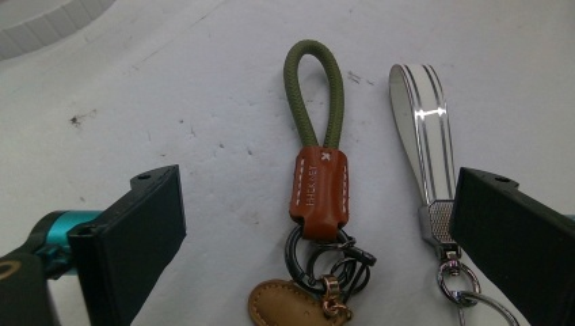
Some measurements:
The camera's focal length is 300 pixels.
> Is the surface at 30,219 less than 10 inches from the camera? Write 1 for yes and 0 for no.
1
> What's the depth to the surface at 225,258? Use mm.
Roughly 117 millimetres.
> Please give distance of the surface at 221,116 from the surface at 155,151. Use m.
Roughly 0.036 metres.
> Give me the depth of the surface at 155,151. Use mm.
Roughly 139 millimetres.
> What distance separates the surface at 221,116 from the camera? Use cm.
Roughly 14.9 centimetres.
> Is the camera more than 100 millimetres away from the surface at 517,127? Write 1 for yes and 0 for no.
1
